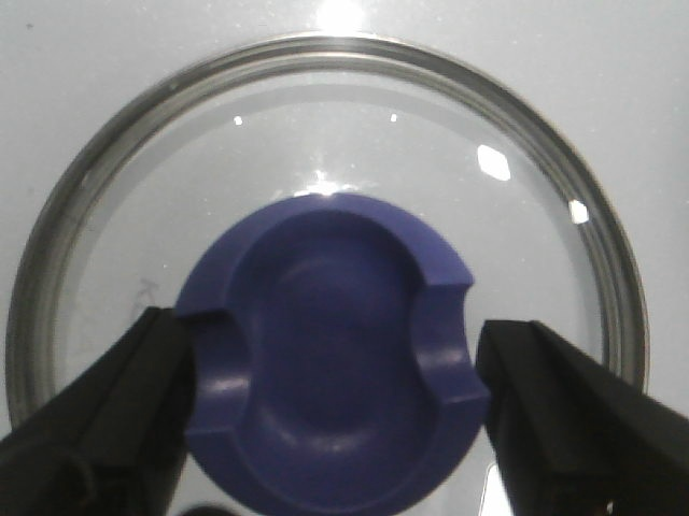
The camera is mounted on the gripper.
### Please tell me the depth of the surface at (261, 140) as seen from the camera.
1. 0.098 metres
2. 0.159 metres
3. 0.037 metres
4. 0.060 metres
2.

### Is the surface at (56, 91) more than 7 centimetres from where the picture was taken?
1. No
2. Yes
2.

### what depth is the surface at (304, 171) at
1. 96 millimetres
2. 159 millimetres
2.

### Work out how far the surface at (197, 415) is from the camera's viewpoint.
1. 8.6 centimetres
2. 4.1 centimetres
1.

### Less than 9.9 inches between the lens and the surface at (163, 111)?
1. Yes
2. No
1.

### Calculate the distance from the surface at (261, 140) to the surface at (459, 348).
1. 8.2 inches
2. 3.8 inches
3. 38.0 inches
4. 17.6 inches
2.

